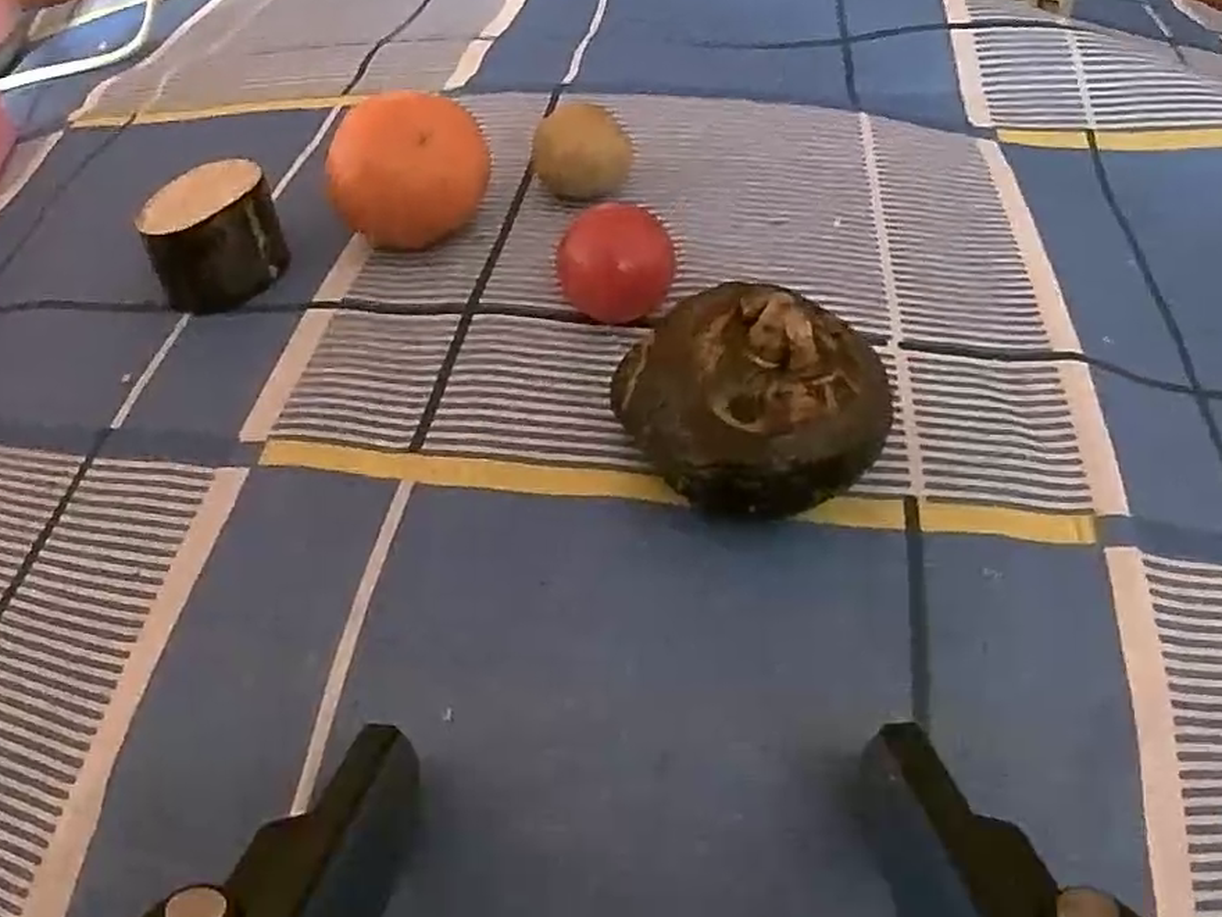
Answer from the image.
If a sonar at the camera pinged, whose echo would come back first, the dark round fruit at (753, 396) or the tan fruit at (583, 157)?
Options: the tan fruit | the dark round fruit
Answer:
the dark round fruit
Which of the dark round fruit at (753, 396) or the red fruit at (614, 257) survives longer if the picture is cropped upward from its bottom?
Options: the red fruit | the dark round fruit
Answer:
the red fruit
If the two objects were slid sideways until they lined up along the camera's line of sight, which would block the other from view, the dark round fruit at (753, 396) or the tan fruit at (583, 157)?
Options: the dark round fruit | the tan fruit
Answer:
the dark round fruit
